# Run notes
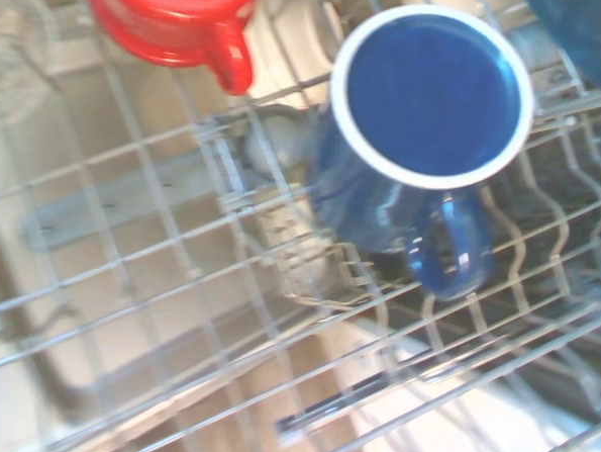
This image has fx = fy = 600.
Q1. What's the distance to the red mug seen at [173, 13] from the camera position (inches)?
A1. 10.0 in

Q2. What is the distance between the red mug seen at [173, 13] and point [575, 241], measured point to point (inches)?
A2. 12.0 in

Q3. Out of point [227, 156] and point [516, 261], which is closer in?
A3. point [227, 156]

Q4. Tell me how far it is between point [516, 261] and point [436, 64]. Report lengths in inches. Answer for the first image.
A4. 7.3 in

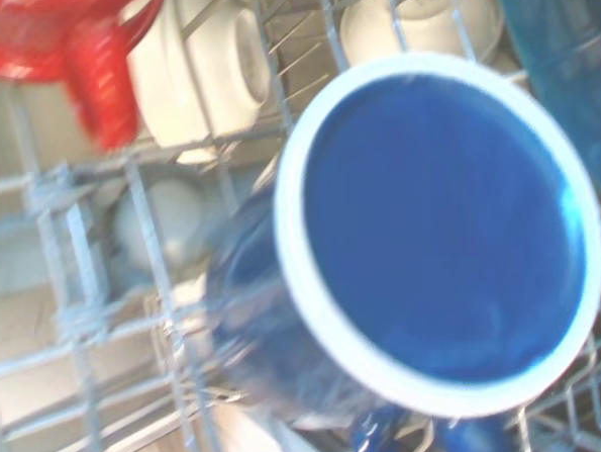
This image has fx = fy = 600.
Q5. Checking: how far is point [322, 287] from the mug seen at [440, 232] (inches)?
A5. 1.5 in

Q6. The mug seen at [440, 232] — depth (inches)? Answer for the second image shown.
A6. 5.7 in

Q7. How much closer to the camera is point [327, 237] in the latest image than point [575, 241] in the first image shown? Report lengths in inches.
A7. 11.0 in

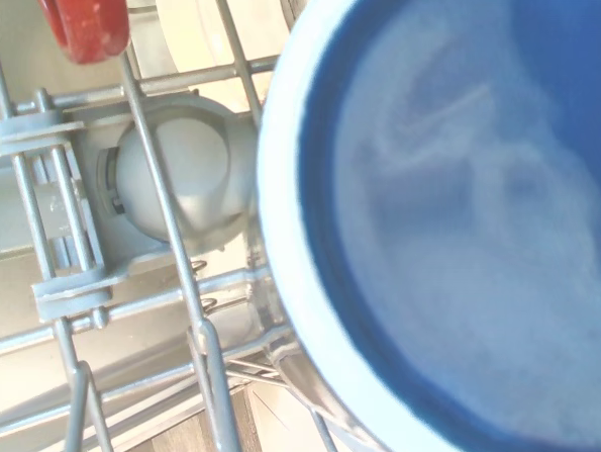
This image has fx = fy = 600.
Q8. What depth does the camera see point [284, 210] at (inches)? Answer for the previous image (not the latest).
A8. 5.0 in

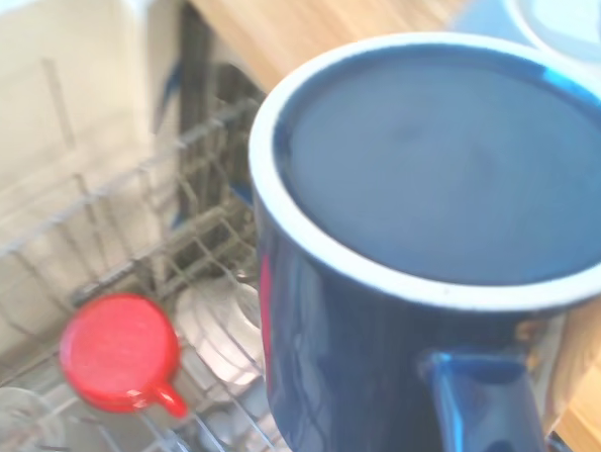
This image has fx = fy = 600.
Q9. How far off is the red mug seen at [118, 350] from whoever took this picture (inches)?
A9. 17.3 in

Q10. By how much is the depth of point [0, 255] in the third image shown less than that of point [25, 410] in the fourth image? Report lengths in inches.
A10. 11.0 in

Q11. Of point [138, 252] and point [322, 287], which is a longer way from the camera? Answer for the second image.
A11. point [138, 252]

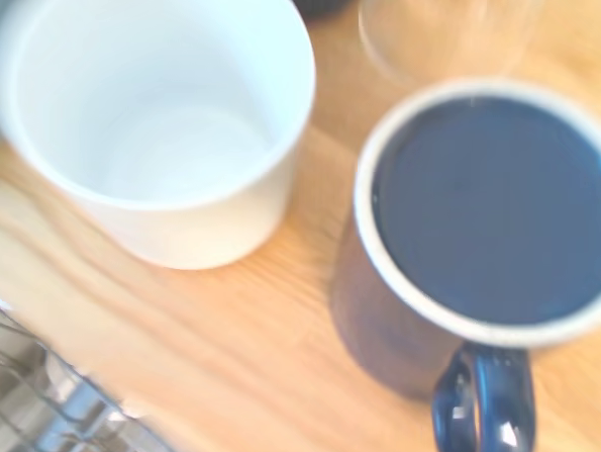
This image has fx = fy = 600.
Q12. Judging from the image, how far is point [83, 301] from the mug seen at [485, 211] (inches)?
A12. 6.8 in

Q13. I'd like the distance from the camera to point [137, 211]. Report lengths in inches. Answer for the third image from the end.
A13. 6.8 in

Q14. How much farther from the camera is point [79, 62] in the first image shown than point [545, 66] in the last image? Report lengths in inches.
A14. 10.9 in

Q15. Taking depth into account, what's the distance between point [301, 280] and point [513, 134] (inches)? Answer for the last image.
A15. 4.6 in

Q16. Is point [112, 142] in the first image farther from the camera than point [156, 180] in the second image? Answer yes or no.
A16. yes

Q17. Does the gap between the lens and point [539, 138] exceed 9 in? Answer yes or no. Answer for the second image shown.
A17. no

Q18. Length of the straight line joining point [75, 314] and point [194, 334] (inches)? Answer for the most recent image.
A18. 2.0 in

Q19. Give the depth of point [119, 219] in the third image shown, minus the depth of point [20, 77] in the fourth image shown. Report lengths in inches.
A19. -8.7 in

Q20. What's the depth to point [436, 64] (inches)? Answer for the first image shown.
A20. 10.3 in

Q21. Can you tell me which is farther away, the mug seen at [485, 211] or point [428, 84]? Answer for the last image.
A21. point [428, 84]

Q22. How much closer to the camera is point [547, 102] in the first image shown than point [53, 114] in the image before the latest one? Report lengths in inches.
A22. 2.6 in

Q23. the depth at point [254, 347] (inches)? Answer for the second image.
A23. 6.9 in

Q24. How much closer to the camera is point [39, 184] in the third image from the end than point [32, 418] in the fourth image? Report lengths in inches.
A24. 12.1 in

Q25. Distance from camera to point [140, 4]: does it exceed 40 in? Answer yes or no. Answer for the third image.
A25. no

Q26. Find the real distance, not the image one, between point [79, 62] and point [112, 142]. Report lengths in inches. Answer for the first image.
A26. 3.3 in

